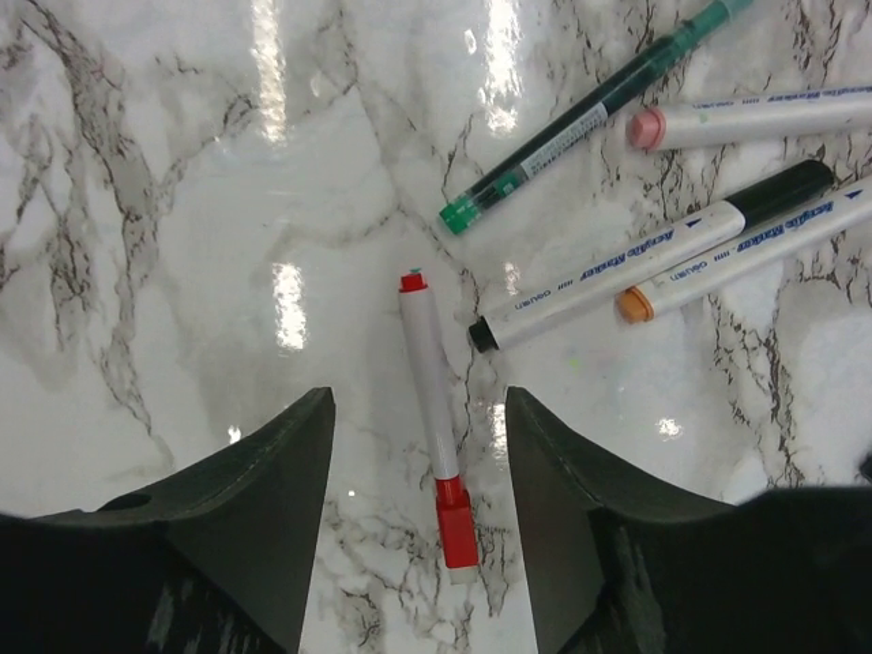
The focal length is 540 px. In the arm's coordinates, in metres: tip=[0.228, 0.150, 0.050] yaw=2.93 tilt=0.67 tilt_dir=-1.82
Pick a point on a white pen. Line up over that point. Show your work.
White pen: at (429, 357)
Where the gripper would land: (418, 366)
Gap right in the picture ≈ 0.003 m
Gap up in the picture ≈ 0.004 m
Picture right, in the arm's axes = (cos(yaw), sin(yaw)) = (cos(2.93), sin(2.93)) = (-0.978, 0.210)
Picture up, in the arm's axes = (-sin(yaw), cos(yaw)) = (-0.210, -0.978)
Move = gap right · picture right + gap up · picture up = 0.003 · (-0.978, 0.210) + 0.004 · (-0.210, -0.978) = (-0.004, -0.003) m
Goal = tip + move = (0.228, 0.150) + (-0.004, -0.003) = (0.224, 0.147) m
Distance to move = √((-0.004)² + (-0.003)²) = 0.005 m
Lined up before moving (within 0.02 m)? 0.005 < 0.02, so yes
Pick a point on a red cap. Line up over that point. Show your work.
Red cap: at (457, 525)
Where the gripper would land: (418, 366)
Gap right in the picture ≈ 0.012 m
Gap up in the picture ≈ -0.055 m
Picture right, in the arm's axes = (cos(yaw), sin(yaw)) = (cos(2.93), sin(2.93)) = (-0.978, 0.210)
Picture up, in the arm's axes = (-sin(yaw), cos(yaw)) = (-0.210, -0.978)
Move = gap right · picture right + gap up · picture up = 0.012 · (-0.978, 0.210) + (-0.055) · (-0.210, -0.978) = (0.000, 0.056) m
Goal = tip + move = (0.228, 0.150) + (0.000, 0.056) = (0.228, 0.206) m
Distance to move = √(0.000² + 0.056²) = 0.056 m
Lined up before moving (within 0.02 m)? 0.056 ≥ 0.02, so no
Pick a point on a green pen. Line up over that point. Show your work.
Green pen: at (586, 123)
Where the gripper would land: (418, 366)
Gap right in the picture ≈ 0.051 m
Gap up in the picture ≈ 0.077 m
Picture right, in the arm's axes = (cos(yaw), sin(yaw)) = (cos(2.93), sin(2.93)) = (-0.978, 0.210)
Picture up, in the arm's axes = (-sin(yaw), cos(yaw)) = (-0.210, -0.978)
Move = gap right · picture right + gap up · picture up = 0.051 · (-0.978, 0.210) + 0.077 · (-0.210, -0.978) = (-0.066, -0.065) m
Goal = tip + move = (0.228, 0.150) + (-0.066, -0.065) = (0.162, 0.085) m
Distance to move = √((-0.066)² + (-0.065)²) = 0.093 m
Lined up before moving (within 0.02 m)? 0.093 ≥ 0.02, so no
